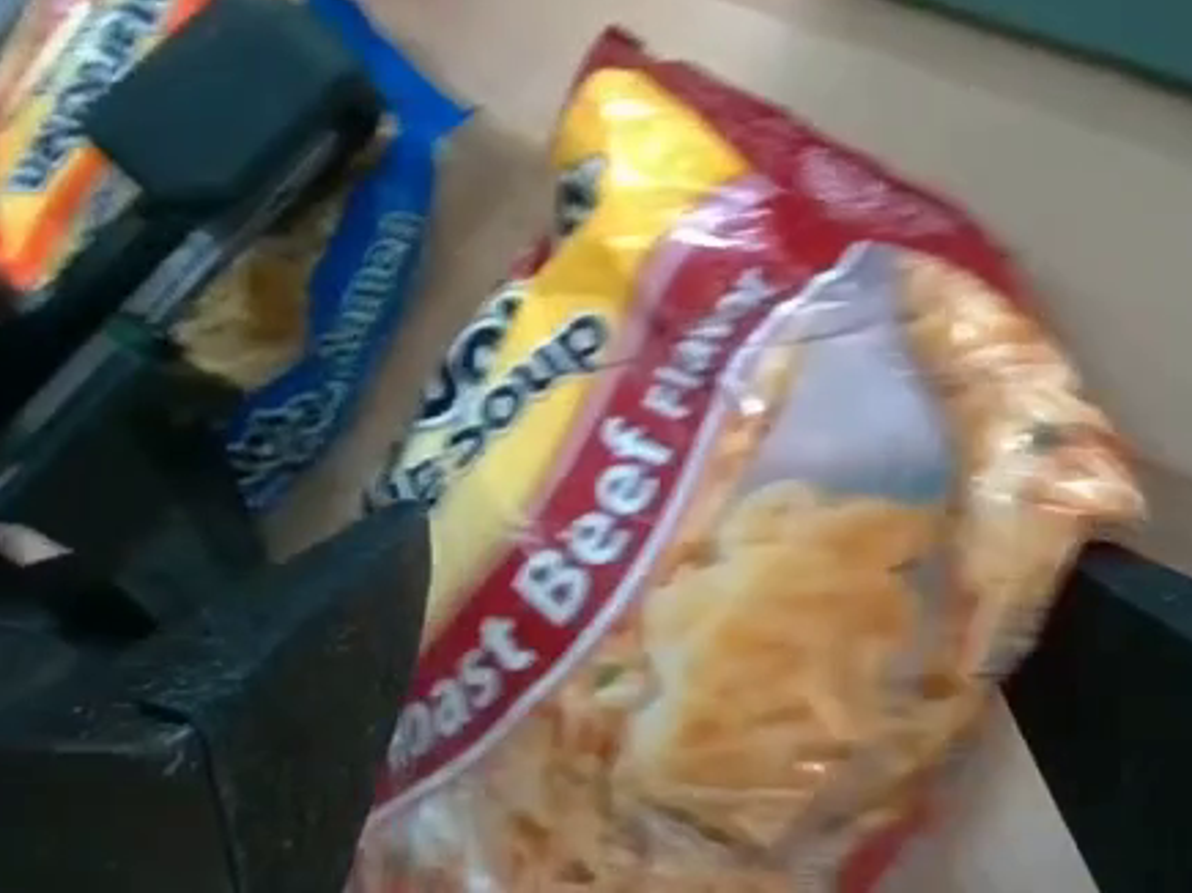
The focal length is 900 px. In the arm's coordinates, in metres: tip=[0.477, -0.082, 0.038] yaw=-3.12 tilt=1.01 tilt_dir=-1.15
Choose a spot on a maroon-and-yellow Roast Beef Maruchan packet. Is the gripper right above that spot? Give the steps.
Maroon-and-yellow Roast Beef Maruchan packet: at (776, 458)
Spot straight below the gripper: (721, 545)
Gap right in the image ≈ 0.012 m
Gap up in the image ≈ 0.004 m
Image right, in the arm's axes = (cos(yaw), sin(yaw)) = (cos(-3.12), sin(-3.12)) = (-1.000, -0.022)
Image up, in the arm's axes = (-sin(yaw), cos(yaw)) = (0.022, -1.000)
Move = gap right · image right + gap up · image up = 0.012 · (-1.000, -0.022) + 0.004 · (0.022, -1.000) = (-0.012, -0.004) m
Goal = tip + move = (0.477, -0.082) + (-0.012, -0.004) = (0.465, -0.086) m
Distance to move = √((-0.012)² + (-0.004)²) = 0.013 m
Lined up (within 0.02 m)? 0.013 < 0.02, so yes
